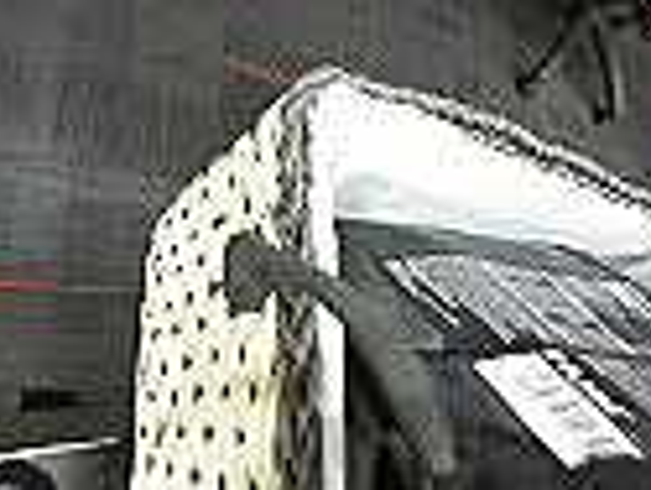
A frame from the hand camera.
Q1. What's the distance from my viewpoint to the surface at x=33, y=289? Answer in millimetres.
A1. 666 millimetres

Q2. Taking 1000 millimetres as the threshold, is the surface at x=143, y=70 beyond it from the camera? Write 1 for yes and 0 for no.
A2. 0

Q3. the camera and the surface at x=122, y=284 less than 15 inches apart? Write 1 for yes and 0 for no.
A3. 0

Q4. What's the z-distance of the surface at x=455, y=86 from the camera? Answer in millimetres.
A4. 1206 millimetres

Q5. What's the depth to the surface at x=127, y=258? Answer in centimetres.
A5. 74.1 centimetres

